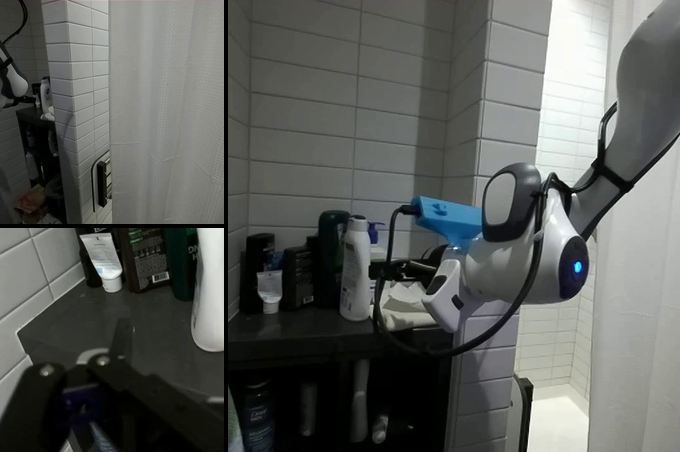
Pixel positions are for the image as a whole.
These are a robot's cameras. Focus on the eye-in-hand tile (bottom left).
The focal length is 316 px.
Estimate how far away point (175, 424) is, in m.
0.078
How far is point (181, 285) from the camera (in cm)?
42.1
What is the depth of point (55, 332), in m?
0.410
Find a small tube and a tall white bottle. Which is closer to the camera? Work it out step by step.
Small tube: pixel (106, 262), depth: about 45.4 cm
Tall white bottle: pixel (213, 249), depth: about 27.6 cm
Comparison: 27.6 < 45.4
Answer: tall white bottle
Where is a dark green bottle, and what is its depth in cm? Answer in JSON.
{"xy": [181, 228], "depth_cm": 36.6}
